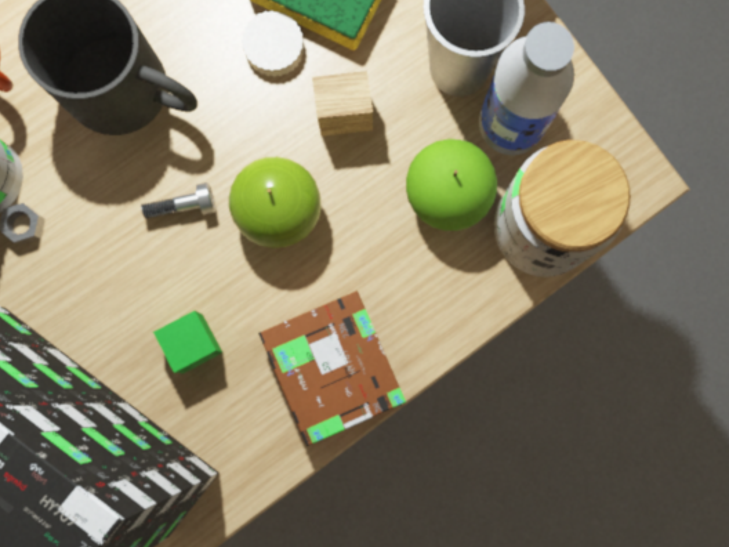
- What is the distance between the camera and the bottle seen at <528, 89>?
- 59.3 cm
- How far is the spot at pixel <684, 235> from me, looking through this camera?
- 148.8 cm
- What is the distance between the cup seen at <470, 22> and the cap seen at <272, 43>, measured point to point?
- 14.9 cm
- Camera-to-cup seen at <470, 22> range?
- 69.8 cm
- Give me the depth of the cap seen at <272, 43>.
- 71.8 cm
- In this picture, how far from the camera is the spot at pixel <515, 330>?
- 147.1 cm
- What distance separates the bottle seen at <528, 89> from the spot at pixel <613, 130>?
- 15.8 cm
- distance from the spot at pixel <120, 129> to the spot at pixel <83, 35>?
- 7.4 cm
